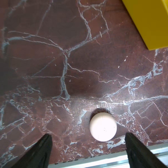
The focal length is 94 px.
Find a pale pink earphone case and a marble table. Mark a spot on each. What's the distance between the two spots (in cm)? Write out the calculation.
Pale pink earphone case: at (103, 126), depth ≈ 16.3 cm
Marble table: at (41, 72), depth ≈ 16.8 cm
Gap in the image plane ≈ 14.1 cm
Depth gap = 16.8 − 16.3 = 0.5 cm
Total distance = √(gap in the image plane² + depth gap²) = √(14.1² + 0.5²) = 14.1 cm
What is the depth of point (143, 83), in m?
0.175
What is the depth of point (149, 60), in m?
0.169
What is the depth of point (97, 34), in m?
0.161
